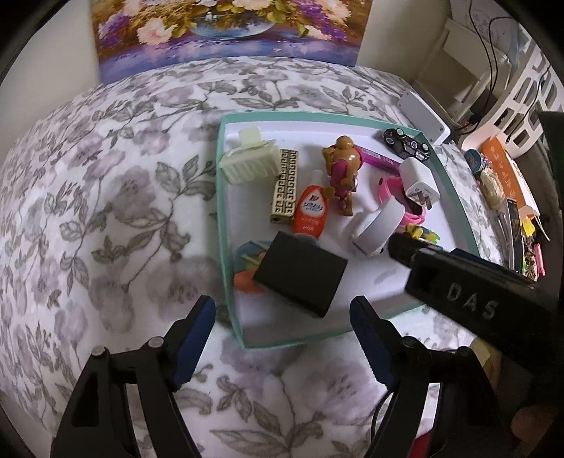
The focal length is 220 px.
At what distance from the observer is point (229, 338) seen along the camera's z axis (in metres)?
0.16

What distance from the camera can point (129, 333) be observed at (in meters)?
0.15

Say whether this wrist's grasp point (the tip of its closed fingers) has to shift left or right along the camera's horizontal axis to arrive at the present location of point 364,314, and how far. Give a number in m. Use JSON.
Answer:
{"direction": "right", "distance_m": 0.042}

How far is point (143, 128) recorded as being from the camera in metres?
0.22

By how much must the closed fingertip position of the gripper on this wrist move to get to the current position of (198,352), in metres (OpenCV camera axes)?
(-0.039, 0.018, -0.042)

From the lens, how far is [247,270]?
0.16m

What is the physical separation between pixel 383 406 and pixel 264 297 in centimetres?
16.3

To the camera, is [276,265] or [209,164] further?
[209,164]

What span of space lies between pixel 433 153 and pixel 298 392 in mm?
348

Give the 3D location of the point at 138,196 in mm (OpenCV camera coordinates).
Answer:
(-152, -48, 191)

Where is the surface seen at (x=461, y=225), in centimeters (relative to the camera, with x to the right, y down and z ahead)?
(24.3, -2.2, 21.7)

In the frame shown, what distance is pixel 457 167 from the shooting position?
29.2cm

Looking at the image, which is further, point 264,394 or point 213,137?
point 213,137

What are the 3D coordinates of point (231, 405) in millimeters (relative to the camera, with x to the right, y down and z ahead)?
(-41, 135, 138)

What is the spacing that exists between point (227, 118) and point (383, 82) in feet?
1.35

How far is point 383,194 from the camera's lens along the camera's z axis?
215 millimetres

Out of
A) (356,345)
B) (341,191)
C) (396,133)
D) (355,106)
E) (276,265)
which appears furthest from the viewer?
(355,106)

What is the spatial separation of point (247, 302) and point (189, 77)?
0.38 m

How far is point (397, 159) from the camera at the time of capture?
257mm

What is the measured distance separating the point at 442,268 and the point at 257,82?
36.1cm

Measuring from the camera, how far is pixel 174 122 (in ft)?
0.75

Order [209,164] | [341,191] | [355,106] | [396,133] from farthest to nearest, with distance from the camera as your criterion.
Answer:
[355,106] > [396,133] > [209,164] > [341,191]

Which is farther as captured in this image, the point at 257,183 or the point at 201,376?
the point at 257,183

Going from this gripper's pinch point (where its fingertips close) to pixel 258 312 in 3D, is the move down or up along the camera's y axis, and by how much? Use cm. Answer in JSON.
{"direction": "down", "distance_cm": 2.2}

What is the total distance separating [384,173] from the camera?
241 mm

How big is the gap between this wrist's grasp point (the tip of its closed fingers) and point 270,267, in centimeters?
2.0

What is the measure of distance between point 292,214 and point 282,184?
0.105 ft
